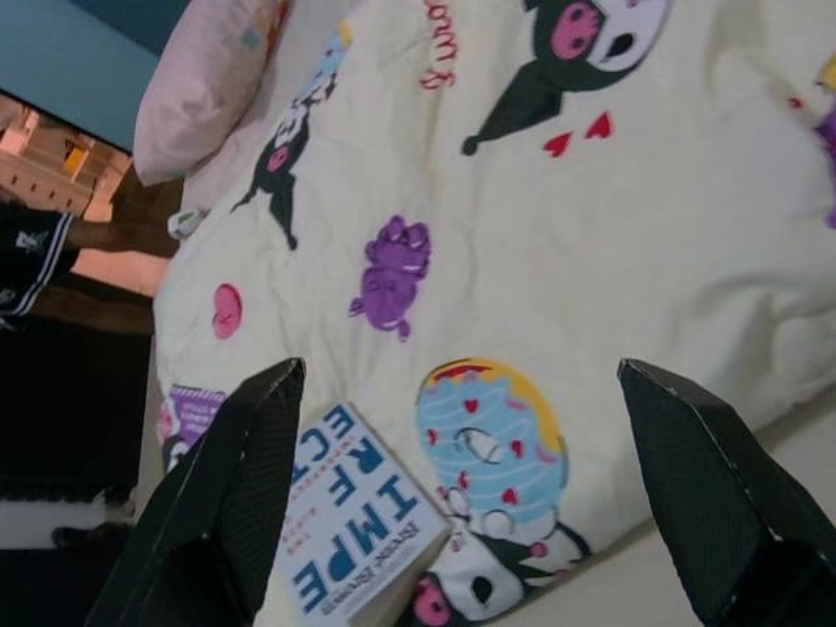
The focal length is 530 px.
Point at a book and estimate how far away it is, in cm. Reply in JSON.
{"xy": [352, 529], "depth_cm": 47.8}
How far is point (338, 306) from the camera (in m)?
0.575
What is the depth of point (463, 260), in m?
0.471
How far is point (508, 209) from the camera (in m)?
0.447
